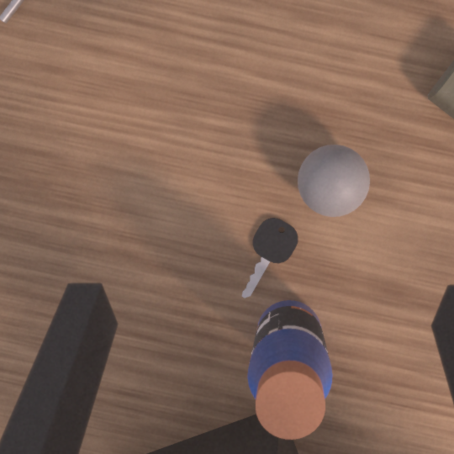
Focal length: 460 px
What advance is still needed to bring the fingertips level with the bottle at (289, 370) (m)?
0.015
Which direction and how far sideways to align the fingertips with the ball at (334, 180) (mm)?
31 to the right
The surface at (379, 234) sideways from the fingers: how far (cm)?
6.5 to the right
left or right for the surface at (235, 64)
left
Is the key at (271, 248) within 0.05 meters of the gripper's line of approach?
No
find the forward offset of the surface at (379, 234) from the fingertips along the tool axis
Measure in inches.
4.8
